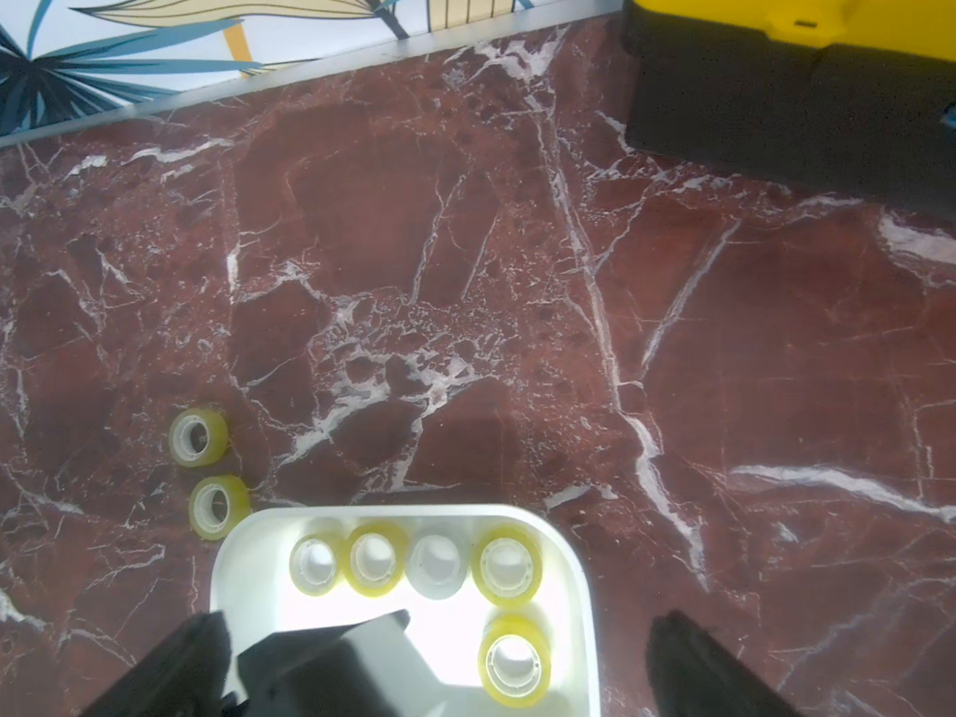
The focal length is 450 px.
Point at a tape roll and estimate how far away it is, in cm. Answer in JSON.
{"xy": [200, 431], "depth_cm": 39.5}
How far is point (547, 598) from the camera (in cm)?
30.9
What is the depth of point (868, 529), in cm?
27.2
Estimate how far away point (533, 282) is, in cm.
33.7
